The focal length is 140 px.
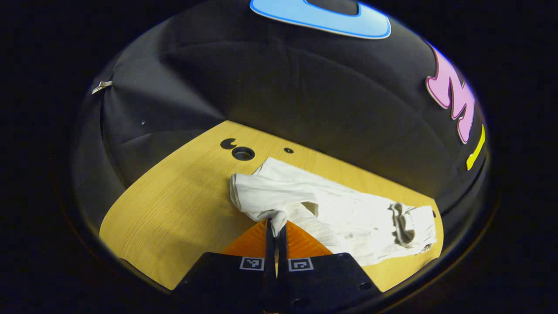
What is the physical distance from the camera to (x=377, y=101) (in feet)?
0.68

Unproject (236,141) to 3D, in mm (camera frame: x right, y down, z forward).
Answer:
(-106, -51, 339)

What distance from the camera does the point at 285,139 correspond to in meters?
0.40

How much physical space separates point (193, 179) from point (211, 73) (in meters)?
0.29

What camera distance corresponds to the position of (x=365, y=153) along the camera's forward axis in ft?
1.09

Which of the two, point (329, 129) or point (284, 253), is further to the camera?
point (329, 129)

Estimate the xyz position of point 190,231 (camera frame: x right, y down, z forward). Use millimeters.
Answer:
(-119, 110, 136)

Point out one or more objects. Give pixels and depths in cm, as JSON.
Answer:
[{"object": "bench", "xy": [174, 217], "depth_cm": 13.9}, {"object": "white trousers", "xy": [331, 209], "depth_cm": 22.9}]

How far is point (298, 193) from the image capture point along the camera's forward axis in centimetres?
21.6

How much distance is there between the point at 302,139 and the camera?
0.38 m

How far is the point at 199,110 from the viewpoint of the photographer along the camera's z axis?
364mm

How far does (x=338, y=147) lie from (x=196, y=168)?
34.5cm

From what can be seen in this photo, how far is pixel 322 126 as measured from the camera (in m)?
0.32

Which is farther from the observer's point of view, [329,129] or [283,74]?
[329,129]

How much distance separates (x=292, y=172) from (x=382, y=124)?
0.24 metres

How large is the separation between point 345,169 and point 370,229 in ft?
0.67

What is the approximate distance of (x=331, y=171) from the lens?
1.096 ft

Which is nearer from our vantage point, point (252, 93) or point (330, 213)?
point (330, 213)
